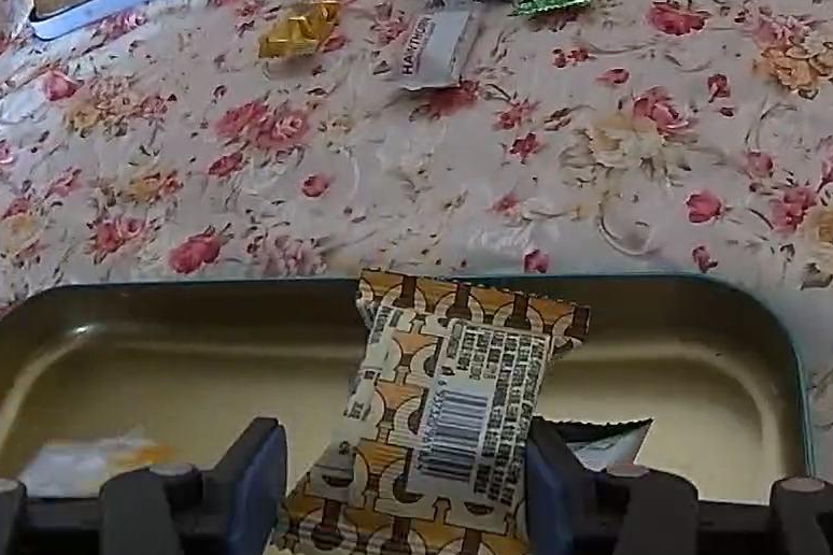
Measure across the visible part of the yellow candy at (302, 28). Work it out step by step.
Physical size ~ 3.8 cm
Opposite edges: (264, 32), (336, 25)
Size in pixels = sqrt((336 - 264)**2 + (32 - 25)**2) = 72 px
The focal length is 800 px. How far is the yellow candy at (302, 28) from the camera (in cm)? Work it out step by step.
Depth = focal length * physical size / size in pixels = 800 * 3.8 / 72 = 42.2 cm
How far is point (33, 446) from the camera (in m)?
0.292
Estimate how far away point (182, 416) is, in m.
0.281
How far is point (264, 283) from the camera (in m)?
0.278
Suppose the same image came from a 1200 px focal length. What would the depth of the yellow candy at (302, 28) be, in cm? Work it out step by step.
Depth = focal length * physical size / size in pixels = 1200 * 3.8 / 72 = 63.3 cm
